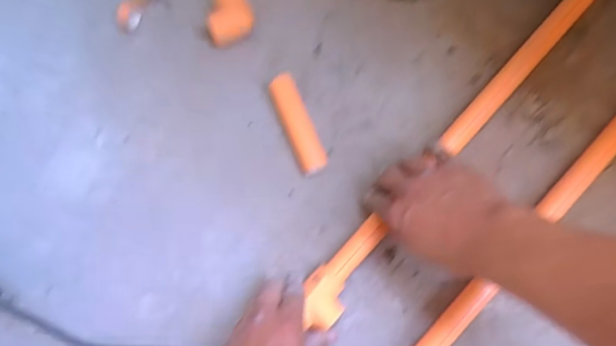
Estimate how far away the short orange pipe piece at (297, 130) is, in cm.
49.7
